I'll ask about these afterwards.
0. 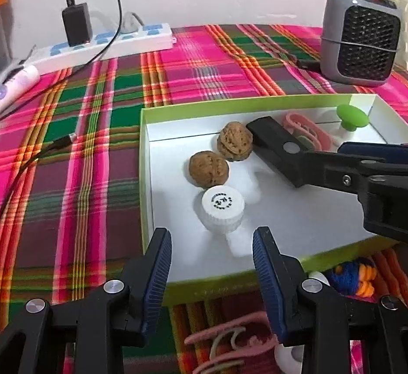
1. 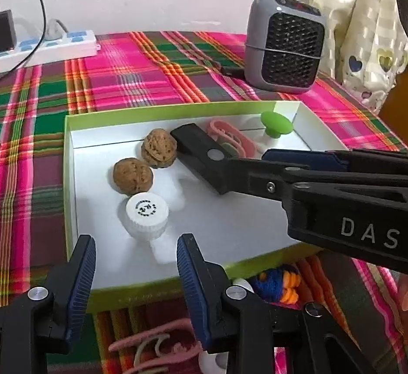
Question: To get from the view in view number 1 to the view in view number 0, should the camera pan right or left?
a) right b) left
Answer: b

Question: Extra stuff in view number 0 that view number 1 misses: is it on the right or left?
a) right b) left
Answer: b

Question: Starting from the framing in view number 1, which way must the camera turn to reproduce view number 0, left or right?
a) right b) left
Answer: b

